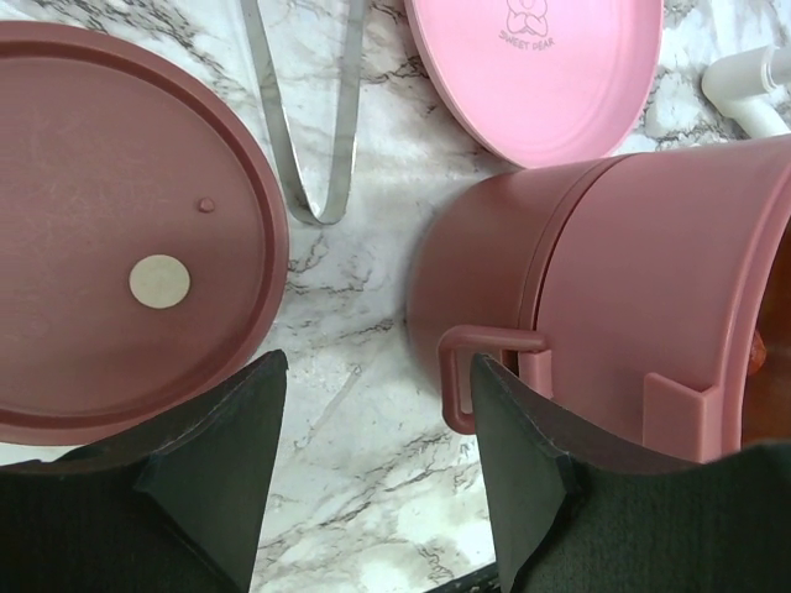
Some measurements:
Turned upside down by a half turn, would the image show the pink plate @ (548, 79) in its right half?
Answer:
no
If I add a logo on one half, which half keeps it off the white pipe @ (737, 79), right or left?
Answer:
left
